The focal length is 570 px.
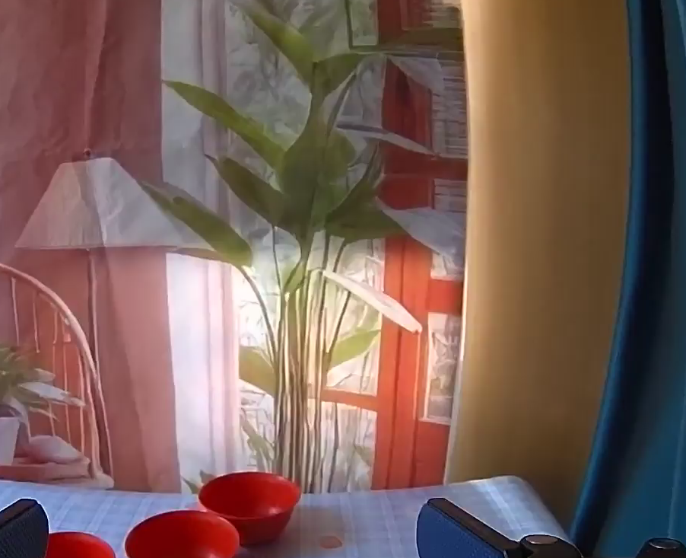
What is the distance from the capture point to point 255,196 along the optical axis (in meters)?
0.73

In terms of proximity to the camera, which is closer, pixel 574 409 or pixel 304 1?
pixel 304 1

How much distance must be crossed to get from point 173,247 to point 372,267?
0.26 m

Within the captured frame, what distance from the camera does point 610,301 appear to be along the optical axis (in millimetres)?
803

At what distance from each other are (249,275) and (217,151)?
6.69 inches

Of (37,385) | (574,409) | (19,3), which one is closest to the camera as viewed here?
(19,3)

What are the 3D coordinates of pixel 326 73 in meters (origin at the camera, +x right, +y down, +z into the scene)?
(-0.013, -0.265, 0.705)

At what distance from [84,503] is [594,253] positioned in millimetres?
804

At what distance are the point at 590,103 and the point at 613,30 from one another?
12.4 centimetres

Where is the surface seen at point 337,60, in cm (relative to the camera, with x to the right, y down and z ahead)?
(0.1, -28.2, 70.2)

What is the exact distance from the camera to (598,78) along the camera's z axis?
75.7 cm

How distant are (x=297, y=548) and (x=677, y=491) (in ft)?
1.36

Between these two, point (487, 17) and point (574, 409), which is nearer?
point (487, 17)

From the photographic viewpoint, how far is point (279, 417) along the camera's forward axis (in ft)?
2.58

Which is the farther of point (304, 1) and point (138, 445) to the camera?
point (138, 445)

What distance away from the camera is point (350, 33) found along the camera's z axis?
27.43 inches

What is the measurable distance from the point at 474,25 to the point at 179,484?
2.645 feet

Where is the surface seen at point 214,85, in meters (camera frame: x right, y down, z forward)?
(-0.157, -0.255, 0.703)

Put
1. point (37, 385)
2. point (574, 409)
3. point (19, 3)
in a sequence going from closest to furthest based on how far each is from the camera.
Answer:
1. point (19, 3)
2. point (37, 385)
3. point (574, 409)

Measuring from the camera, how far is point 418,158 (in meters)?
0.73

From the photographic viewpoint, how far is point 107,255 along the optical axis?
28.97 inches

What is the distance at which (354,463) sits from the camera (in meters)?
0.79

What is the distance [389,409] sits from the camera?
0.78 metres
